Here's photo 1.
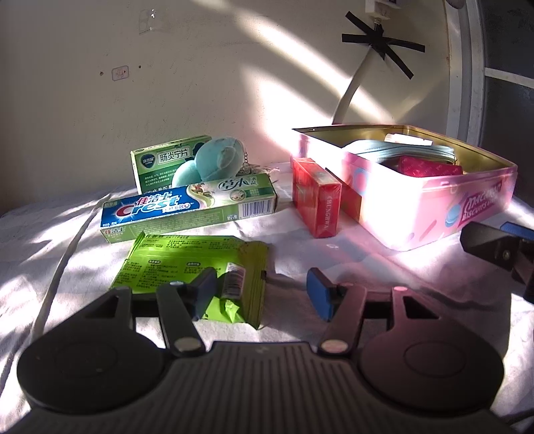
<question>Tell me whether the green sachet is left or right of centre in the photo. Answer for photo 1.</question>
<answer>Left</answer>
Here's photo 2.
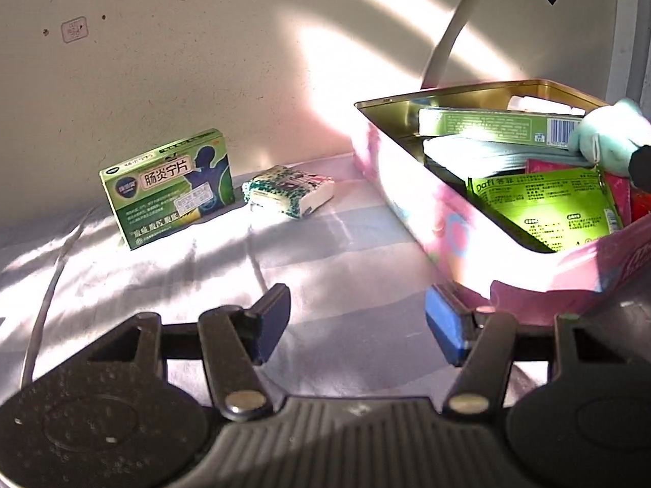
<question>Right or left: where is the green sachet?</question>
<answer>Right</answer>
